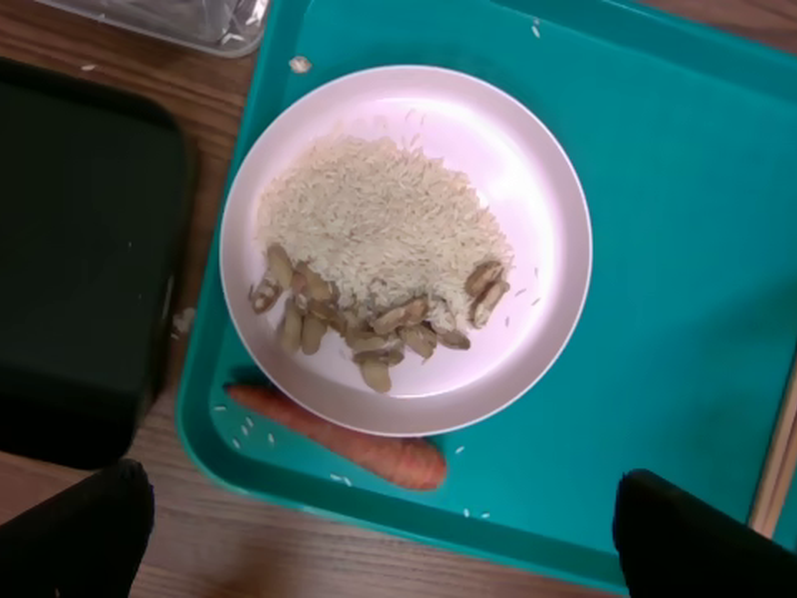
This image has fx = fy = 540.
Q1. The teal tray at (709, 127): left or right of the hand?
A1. Right

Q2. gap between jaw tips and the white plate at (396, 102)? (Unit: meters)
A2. About 0.217 meters

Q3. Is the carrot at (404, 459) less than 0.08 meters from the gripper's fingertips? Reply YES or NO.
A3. NO

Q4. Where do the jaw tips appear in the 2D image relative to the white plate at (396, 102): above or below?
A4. Below

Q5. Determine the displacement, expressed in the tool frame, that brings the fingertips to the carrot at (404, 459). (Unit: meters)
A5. Right 0.011 meters, then down 0.133 meters, then forward 0.154 meters

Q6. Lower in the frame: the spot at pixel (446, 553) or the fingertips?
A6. The spot at pixel (446, 553)

